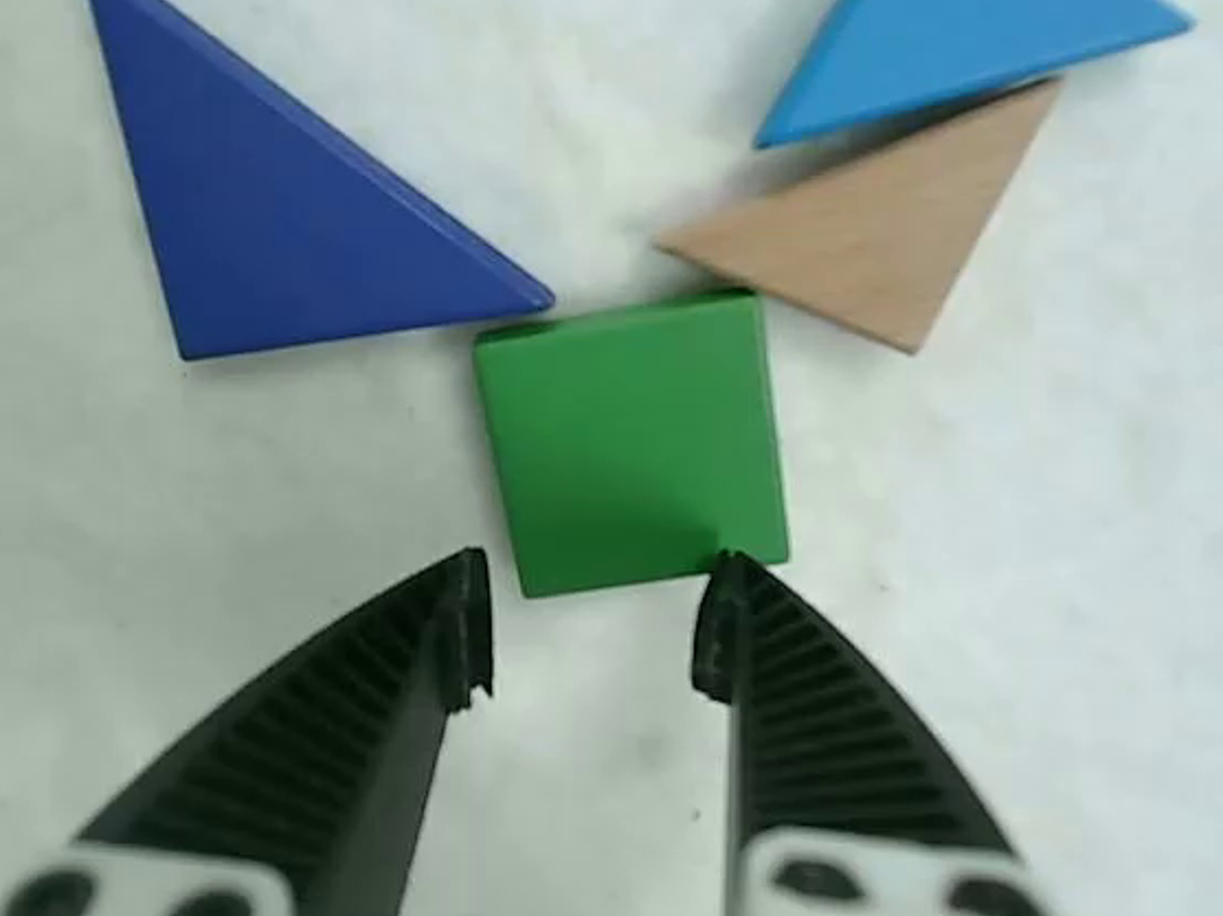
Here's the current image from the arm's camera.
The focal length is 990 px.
To reach the tan triangle @ (x=864, y=244) starting at the dark blue triangle @ (x=288, y=240), which would be the wrong way to move in the image, left or right?
A: right
B: left
B: left
Sweeping the green square away from the dark blue triangle @ (x=288, y=240) means moving it which way in the image, right or left?
A: left
B: right
B: right
To swap the places of the tan triangle @ (x=864, y=244) and the green square, which way in the image must the green square move, right or left?
A: right
B: left
A: right
